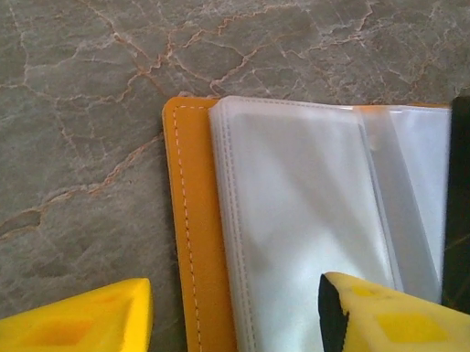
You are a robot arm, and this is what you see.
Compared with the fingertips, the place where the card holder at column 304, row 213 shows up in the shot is higher.
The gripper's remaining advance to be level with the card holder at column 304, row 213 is 2.1 centimetres.
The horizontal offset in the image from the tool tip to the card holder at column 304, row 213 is 2.0 centimetres right.
